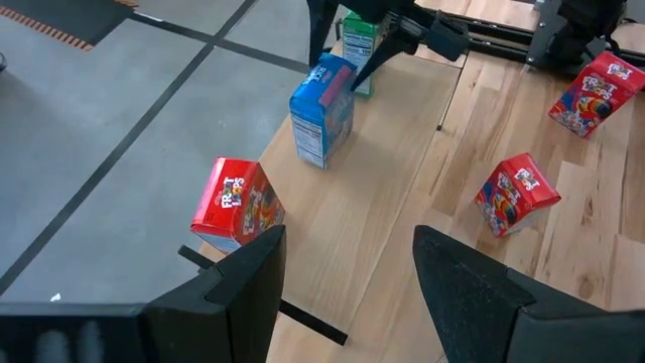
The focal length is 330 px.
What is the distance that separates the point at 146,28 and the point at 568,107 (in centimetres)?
255.2

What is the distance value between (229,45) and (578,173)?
2.045 m

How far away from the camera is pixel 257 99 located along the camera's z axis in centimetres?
184.5

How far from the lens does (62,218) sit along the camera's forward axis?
5.298 feet

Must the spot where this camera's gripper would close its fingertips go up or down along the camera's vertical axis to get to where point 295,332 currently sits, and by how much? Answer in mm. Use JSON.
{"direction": "down", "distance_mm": 196}

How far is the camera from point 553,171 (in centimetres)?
54.3

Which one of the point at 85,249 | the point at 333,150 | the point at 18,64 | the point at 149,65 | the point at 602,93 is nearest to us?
the point at 333,150

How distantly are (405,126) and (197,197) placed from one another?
1376 millimetres

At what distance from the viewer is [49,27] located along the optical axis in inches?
92.41

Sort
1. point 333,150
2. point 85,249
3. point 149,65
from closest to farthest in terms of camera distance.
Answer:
1. point 333,150
2. point 85,249
3. point 149,65

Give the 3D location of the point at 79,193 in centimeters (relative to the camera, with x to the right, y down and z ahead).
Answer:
(-127.3, 4.6, 167.6)

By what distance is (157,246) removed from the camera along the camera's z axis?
1.495 m

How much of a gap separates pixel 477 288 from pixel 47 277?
6.428 feet

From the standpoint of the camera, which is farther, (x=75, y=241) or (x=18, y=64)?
(x=18, y=64)

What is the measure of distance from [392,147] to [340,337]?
23.8 centimetres

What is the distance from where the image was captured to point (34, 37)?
91.19 inches

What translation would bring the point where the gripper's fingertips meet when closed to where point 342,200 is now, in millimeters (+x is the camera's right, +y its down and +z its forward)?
(11, 0, 289)

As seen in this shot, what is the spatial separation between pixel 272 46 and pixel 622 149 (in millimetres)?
1879

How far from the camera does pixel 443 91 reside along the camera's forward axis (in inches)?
18.06

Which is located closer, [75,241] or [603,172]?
[603,172]

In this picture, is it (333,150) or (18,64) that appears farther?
(18,64)

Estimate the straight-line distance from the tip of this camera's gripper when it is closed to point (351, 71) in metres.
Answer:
0.264

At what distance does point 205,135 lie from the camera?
1.762 m

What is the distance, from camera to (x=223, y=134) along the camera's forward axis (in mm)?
1753

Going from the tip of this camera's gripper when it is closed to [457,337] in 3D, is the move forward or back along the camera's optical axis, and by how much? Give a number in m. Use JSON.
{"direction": "back", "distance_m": 0.031}

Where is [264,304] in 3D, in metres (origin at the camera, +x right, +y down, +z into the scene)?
(-0.015, 0.029, 0.079)

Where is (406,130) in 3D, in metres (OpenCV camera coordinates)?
(0.109, -0.072, 0.435)
